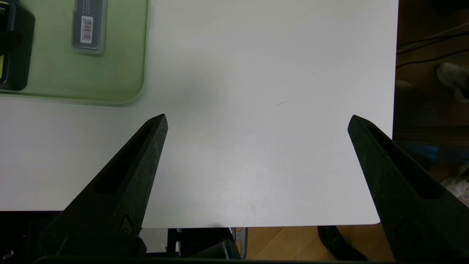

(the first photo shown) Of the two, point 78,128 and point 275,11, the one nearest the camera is point 78,128.
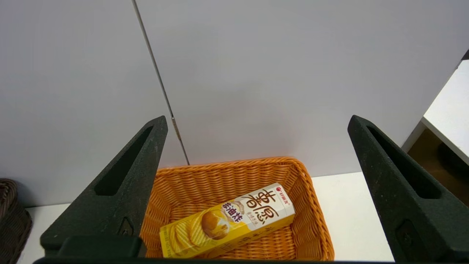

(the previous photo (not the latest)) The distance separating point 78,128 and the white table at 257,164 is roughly 0.250 m.
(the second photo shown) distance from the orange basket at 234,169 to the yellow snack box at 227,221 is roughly 0.099 m
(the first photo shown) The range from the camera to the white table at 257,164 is 0.359 m.
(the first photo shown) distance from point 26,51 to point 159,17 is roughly 0.169 m
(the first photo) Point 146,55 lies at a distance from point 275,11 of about 0.205 m.
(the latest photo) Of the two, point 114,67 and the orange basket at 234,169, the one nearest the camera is point 114,67.
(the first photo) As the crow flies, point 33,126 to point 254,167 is 0.299 m.
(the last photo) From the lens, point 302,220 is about 0.397 m away.
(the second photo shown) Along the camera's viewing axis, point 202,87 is 0.327 m out.
